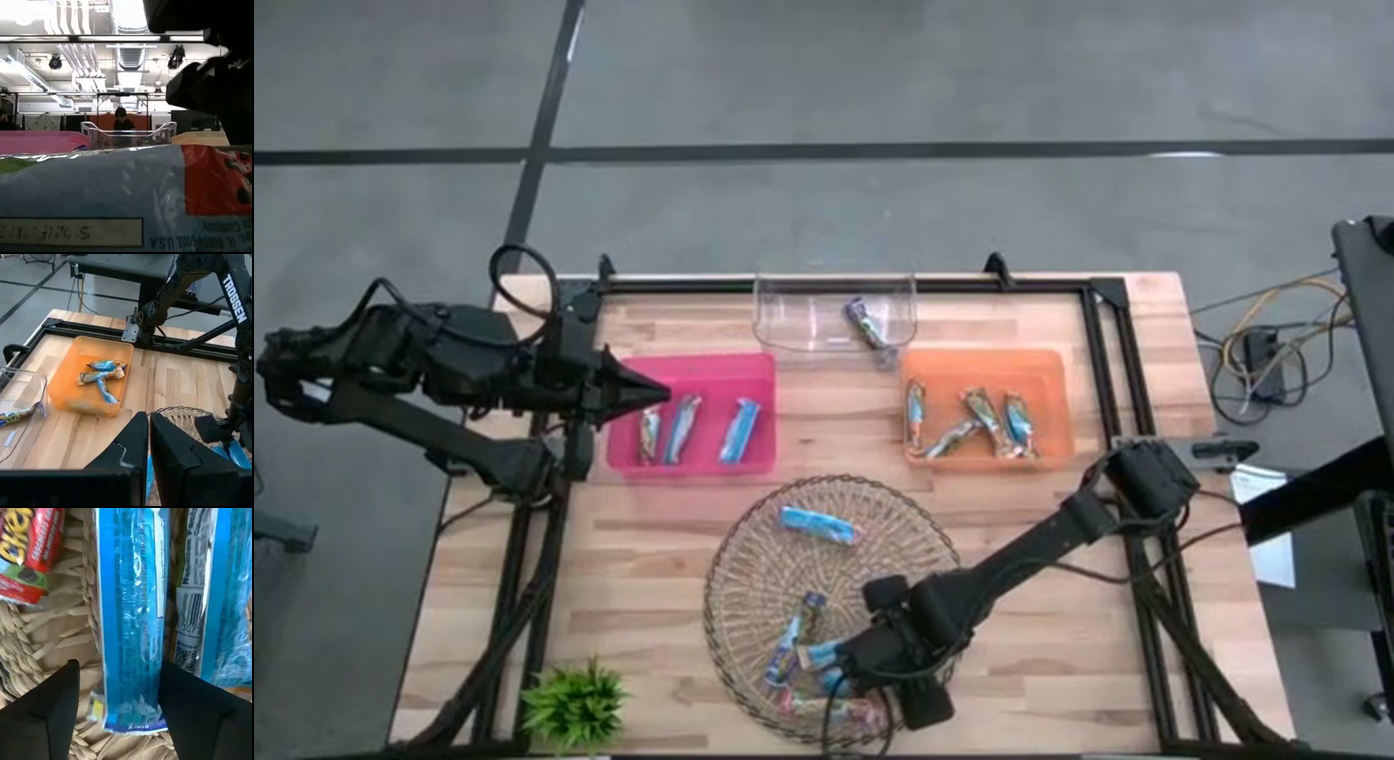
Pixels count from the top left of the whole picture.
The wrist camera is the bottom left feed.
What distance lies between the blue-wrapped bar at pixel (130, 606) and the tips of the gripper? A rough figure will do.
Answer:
0.04 metres away.
